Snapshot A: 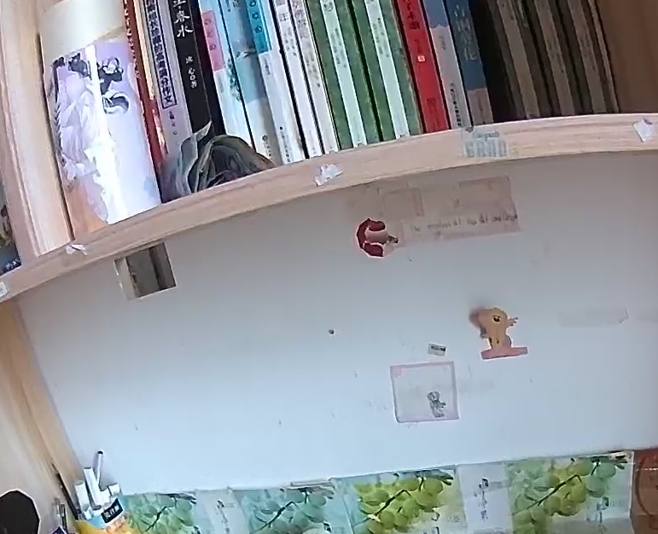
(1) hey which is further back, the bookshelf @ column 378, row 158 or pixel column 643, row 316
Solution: pixel column 643, row 316
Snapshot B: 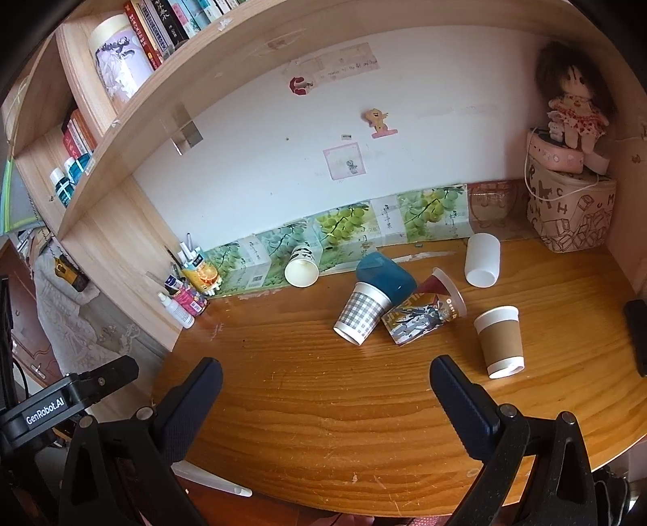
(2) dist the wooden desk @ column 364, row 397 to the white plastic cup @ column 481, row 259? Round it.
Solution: Close to 12 in.
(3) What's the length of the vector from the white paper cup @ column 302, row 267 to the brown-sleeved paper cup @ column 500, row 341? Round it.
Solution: Approximately 16 in.
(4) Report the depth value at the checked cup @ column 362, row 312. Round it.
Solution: About 15 in from the camera.
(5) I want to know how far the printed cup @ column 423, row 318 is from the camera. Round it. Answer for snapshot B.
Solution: Around 13 in.
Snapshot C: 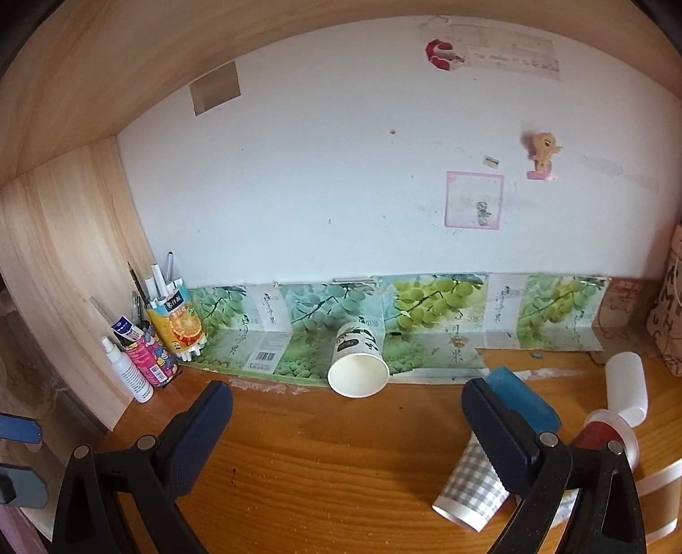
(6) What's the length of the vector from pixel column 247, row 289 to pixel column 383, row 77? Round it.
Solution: The distance is about 15 in.
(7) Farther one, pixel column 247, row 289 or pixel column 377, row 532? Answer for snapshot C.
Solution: Pixel column 247, row 289.
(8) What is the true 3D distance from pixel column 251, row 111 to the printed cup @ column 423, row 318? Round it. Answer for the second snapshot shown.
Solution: About 19 in apart.
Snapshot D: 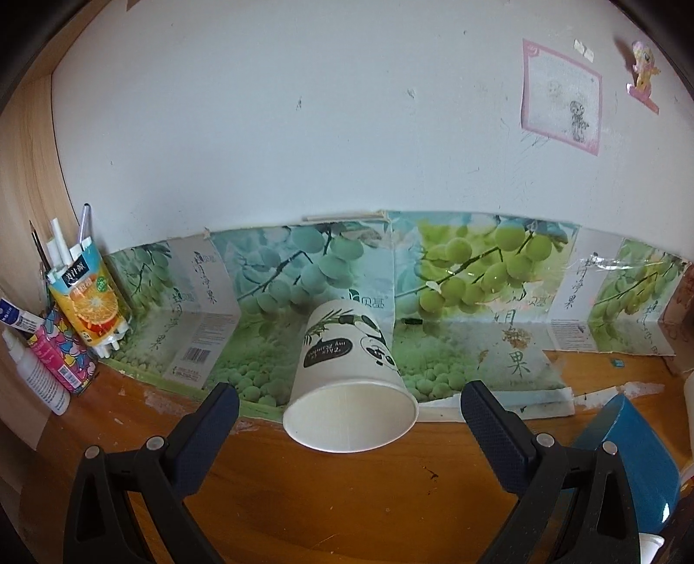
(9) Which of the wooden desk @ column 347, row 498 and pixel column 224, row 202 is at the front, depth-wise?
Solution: The closer one is the wooden desk @ column 347, row 498.
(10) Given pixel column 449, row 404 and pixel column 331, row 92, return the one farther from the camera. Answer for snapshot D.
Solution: Pixel column 449, row 404, I'd say.
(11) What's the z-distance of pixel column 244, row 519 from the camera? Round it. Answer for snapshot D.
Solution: Close to 5 in.
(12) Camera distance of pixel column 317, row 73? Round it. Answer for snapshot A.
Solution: The camera is 15 in from pixel column 317, row 73.
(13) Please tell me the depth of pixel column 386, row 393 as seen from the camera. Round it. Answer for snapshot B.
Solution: About 13 in from the camera.
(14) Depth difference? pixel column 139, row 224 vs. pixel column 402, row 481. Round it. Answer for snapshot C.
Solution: I'd say 8 in.
